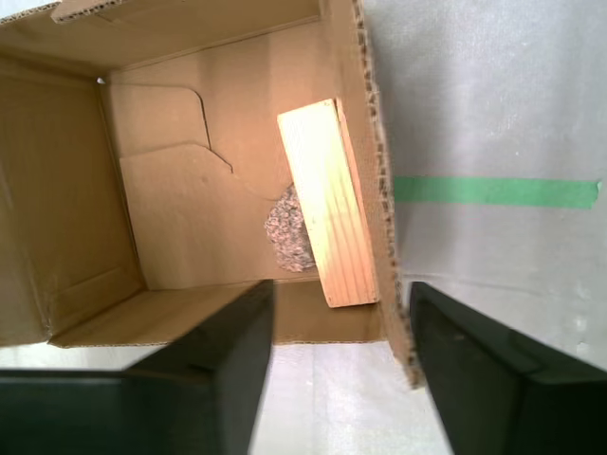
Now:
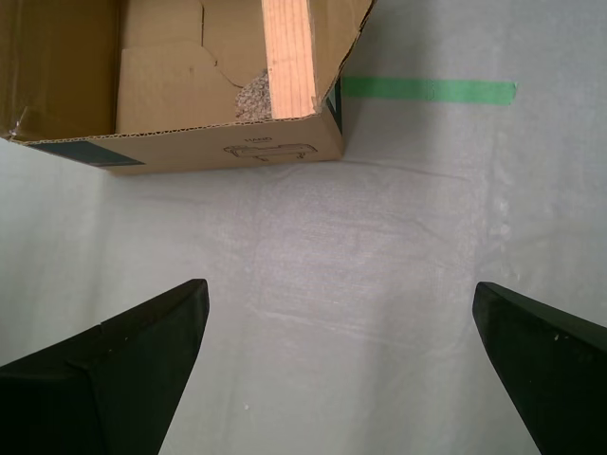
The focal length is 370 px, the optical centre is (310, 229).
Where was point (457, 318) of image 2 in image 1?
hidden
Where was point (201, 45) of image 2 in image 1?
[209, 147]
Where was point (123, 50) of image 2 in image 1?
[121, 160]
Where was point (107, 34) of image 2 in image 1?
[99, 147]
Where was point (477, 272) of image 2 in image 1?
hidden
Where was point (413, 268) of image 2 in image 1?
hidden
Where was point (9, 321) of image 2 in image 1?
hidden
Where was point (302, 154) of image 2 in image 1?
hidden
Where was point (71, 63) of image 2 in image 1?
[76, 213]
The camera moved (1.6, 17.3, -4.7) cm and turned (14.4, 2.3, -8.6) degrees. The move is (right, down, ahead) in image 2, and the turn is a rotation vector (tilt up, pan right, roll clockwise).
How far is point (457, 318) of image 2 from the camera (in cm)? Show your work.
Match in image 1: hidden, so can't triangulate
Depth ≈ 28.2 cm
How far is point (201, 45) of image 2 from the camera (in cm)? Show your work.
Match in image 1: (209, 147)
Lens distortion: small
With the camera's turn undone = (209, 147) rotated by (-14.4, -2.3, 8.6) degrees = (202, 226)
Parallax in y = 226 − 45 = 181 px
Pixels from centre = 226 − 229 = -3 px
Depth = (focal length × move down − pixels from centre × move ahead) / parallax = (370 × 17.3 − (-3) × (-4.7)) / 181 = (6401 − 14.1) / 181 = 6386.9 / 181 = 35.3 cm
